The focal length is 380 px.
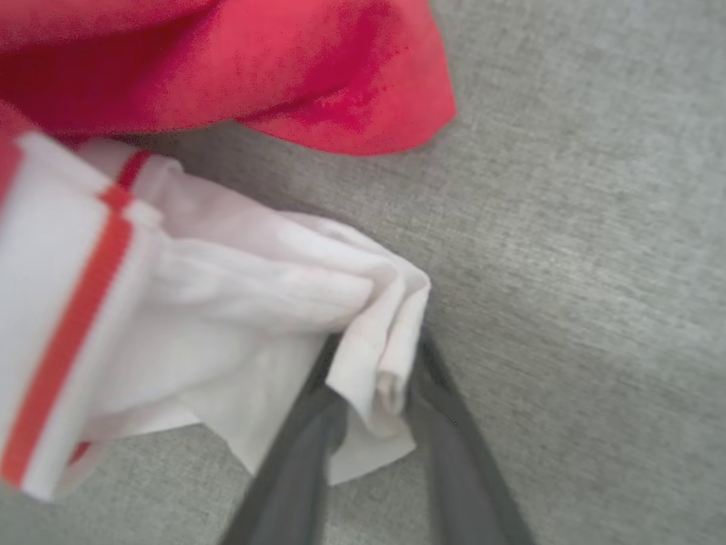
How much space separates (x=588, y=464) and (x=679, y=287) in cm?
4.7

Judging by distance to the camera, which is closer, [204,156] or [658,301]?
[658,301]

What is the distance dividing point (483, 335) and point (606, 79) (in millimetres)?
67

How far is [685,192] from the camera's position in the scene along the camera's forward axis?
3.32 inches

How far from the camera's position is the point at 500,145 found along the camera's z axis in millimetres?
92

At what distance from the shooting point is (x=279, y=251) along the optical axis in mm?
88

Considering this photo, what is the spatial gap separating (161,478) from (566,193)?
137 mm

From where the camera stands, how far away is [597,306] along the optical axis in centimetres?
8.7

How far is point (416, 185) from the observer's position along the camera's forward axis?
0.095m

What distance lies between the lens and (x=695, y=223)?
84 millimetres

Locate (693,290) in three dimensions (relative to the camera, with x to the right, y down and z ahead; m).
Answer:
(0.076, 0.004, 0.083)

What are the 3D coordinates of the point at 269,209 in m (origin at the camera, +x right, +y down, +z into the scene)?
(-0.023, -0.015, 0.094)

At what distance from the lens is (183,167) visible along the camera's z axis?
105 mm

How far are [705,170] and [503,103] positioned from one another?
0.159 ft

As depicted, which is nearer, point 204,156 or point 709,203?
point 709,203

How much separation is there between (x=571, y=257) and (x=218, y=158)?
9.3 centimetres

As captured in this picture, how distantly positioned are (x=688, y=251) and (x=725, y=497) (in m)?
0.060

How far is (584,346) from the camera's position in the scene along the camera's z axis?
87mm

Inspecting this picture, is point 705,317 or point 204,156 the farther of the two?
point 204,156

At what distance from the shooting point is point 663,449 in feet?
0.273

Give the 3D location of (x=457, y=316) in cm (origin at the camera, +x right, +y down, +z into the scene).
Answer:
(2.3, 1.1, 9.3)
